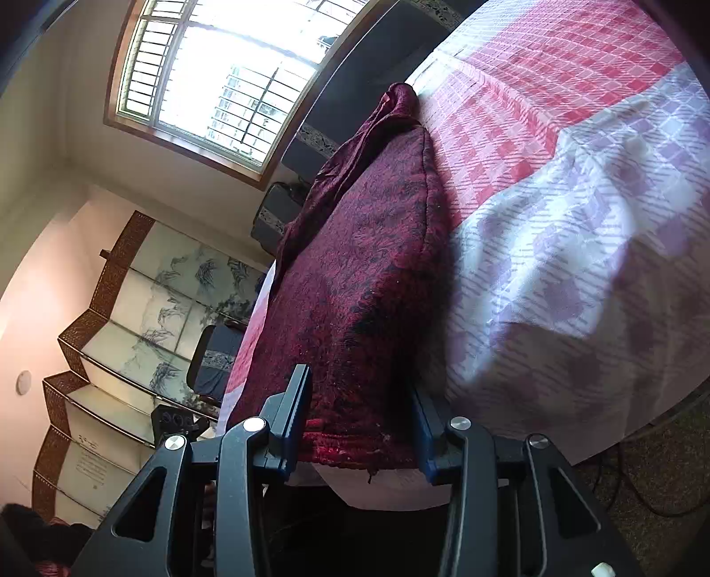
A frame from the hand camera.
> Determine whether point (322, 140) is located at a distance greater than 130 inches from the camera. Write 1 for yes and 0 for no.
0
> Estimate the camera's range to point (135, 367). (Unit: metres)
1.520 metres
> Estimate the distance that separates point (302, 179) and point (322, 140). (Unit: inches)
13.4 inches
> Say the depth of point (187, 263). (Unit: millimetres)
2012 millimetres
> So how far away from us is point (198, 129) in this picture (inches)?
63.2 inches
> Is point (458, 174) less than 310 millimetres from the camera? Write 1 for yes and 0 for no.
1
